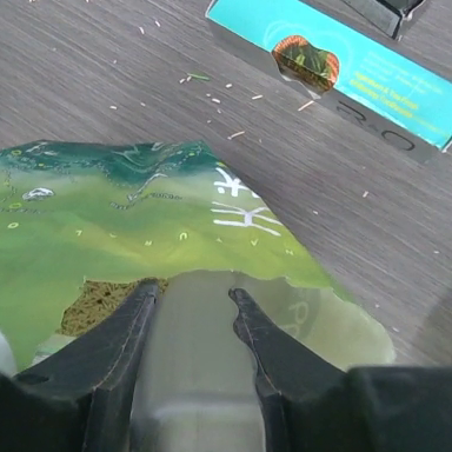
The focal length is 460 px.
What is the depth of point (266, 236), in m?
0.186
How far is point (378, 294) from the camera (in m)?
0.342
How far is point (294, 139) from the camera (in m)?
0.356
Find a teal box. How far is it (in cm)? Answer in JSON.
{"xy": [347, 72], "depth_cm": 30.4}
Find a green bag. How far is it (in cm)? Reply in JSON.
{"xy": [37, 219], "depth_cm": 18.8}
